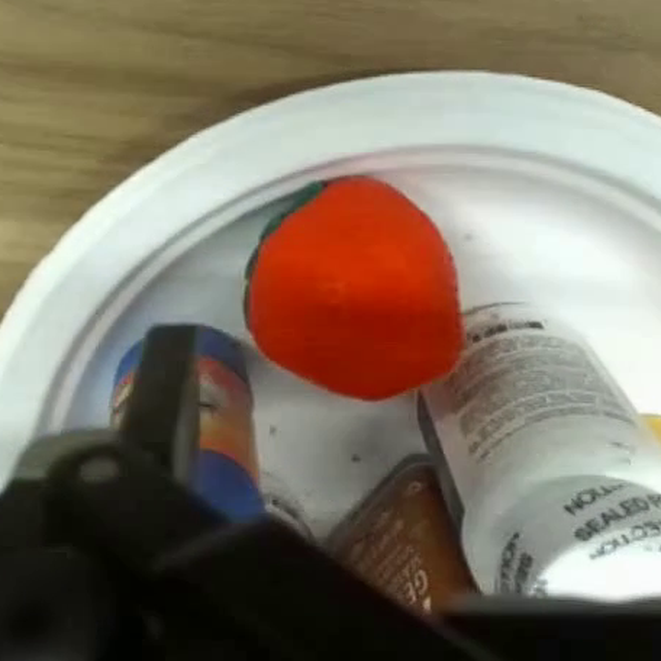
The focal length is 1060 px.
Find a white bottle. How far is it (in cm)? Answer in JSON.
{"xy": [580, 531], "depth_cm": 19.0}
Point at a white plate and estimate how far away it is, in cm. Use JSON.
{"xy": [612, 226], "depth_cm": 24.4}
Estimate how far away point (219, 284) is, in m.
0.249
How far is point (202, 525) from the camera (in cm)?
10.1
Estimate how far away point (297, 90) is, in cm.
23.6
